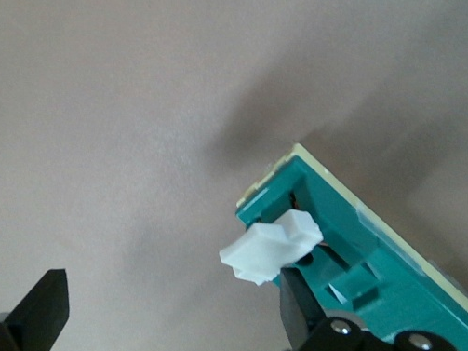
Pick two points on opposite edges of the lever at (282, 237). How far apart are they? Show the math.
Real span ≈ 4.2 cm
Opposite edges: (234, 273), (311, 216)
Span in the image = √((311 − 234)² + (273 − 216)²) = 96 px
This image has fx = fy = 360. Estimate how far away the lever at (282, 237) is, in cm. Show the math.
Depth = focal length × real span ÷ span in the image = 360 × 4.2 ÷ 96 = 15.8 cm
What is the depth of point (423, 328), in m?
0.158
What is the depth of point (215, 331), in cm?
24.3
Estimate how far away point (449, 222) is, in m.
0.172
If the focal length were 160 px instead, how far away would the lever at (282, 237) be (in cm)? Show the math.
Depth = focal length × real span ÷ span in the image = 160 × 4.2 ÷ 96 = 7.0 cm
